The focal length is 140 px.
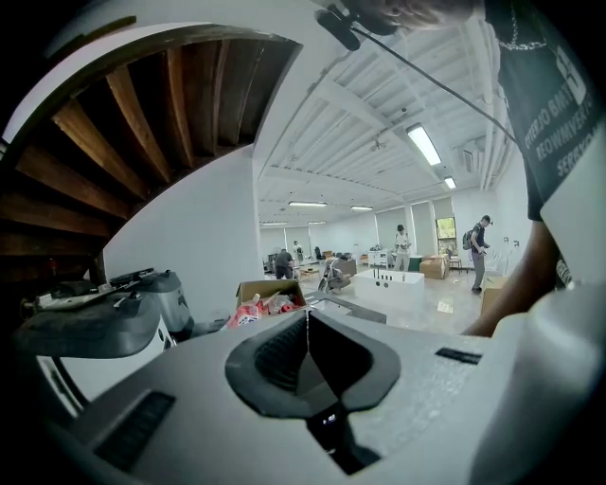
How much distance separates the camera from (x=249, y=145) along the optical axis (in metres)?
1.55

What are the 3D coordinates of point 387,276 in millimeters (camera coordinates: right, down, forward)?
(1649, 695, 2566)

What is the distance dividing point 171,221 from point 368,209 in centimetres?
543.2

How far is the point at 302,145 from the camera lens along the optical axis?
1.89 meters

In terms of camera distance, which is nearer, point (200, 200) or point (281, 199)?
point (200, 200)

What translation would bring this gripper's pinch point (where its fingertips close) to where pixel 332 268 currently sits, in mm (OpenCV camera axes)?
(721, 654, 3501)

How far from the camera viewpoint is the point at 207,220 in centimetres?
133.6

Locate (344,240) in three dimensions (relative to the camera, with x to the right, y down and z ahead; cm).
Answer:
(155.5, -4.1, 549.4)

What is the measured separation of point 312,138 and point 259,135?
0.82 m

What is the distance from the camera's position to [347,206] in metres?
4.71

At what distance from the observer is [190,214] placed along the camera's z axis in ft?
4.05

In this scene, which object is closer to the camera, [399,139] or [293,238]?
[399,139]

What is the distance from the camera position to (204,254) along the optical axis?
4.301 feet

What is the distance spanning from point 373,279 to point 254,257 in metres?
2.31

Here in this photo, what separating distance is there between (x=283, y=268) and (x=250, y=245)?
2859mm

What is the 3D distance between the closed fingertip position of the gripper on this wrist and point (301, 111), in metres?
1.51

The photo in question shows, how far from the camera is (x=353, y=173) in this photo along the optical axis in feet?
9.69

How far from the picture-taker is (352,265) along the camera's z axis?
4229mm

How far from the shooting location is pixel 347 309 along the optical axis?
1.25m

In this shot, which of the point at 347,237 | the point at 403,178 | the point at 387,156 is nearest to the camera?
the point at 387,156

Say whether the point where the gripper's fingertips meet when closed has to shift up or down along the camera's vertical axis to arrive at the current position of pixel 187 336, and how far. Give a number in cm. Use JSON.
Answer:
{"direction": "down", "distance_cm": 67.8}

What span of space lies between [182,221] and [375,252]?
524.8 cm

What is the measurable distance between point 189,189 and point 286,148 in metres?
1.45

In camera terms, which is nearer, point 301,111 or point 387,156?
point 301,111

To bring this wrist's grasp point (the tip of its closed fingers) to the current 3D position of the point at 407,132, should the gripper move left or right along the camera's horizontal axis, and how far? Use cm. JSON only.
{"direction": "right", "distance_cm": 110.8}

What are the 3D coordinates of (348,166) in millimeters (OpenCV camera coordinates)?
(886, -1499, 2602)

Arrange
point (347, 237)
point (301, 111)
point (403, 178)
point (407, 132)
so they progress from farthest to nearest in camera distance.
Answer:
point (347, 237) > point (403, 178) > point (407, 132) > point (301, 111)
